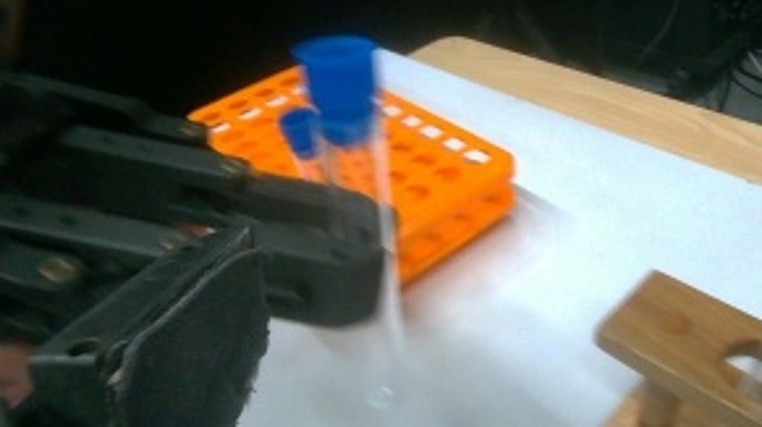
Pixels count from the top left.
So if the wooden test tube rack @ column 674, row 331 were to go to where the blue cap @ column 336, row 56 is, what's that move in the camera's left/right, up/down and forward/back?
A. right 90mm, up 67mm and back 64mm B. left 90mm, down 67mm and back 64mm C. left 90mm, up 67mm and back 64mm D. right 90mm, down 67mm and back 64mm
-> C.
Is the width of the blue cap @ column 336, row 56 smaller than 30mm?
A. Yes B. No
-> A.
